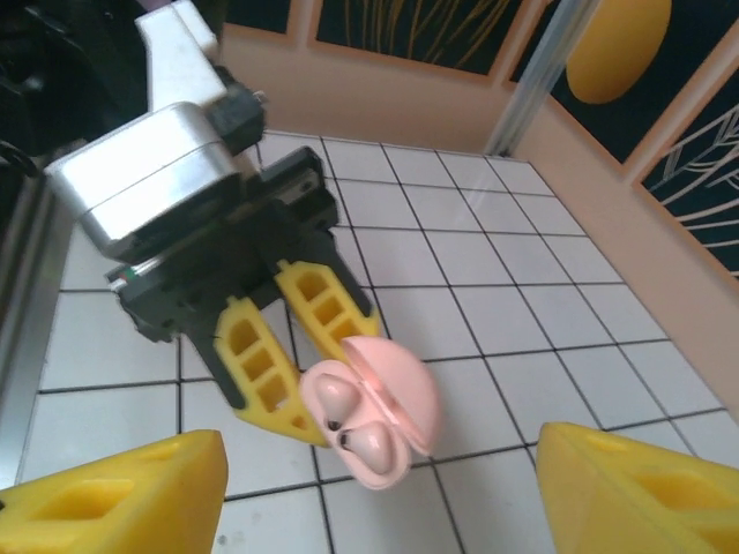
- How far sideways must you move the gripper to be aligned with the case at (387, 468)?
- 0.4 cm right.
- If we only count the gripper's forward direction, how far is the case at (387, 468) from the fingertips?
- Roughly 3.5 cm.
- What is the vertical displacement of the case at (387, 468) from the gripper axis in the tool frame?
- 4.6 cm down.
